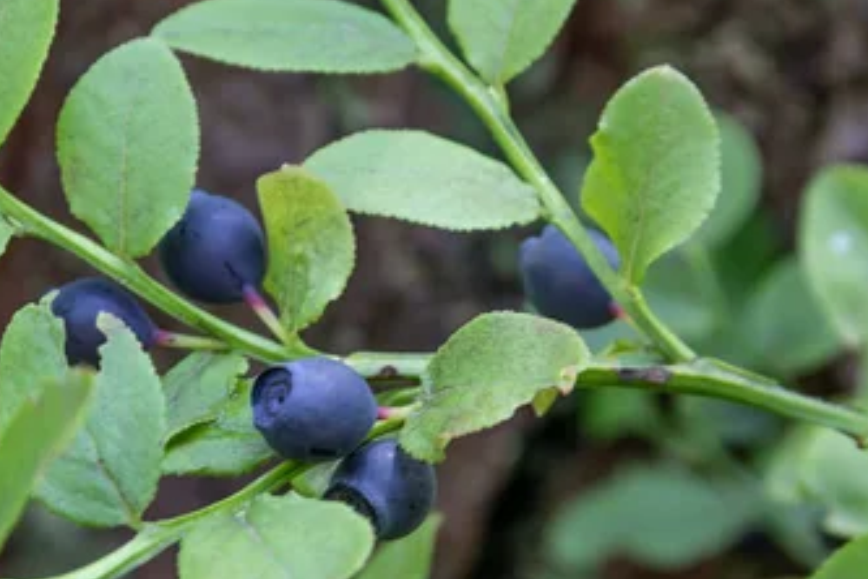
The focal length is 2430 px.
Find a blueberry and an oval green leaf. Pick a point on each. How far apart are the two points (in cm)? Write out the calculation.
Blueberry: at (314, 410), depth ≈ 13.7 cm
Oval green leaf: at (288, 35), depth ≈ 16.1 cm
Gap in the image plane ≈ 2.6 cm
Depth gap = 16.1 - 13.7 = 2.4 cm
Distance = √(gap in the image plane² + depth gap²) = √(2.6² + 2.4²) = 3.5 cm
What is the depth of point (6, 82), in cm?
15.0
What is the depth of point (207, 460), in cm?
14.3
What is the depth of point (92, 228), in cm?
15.1
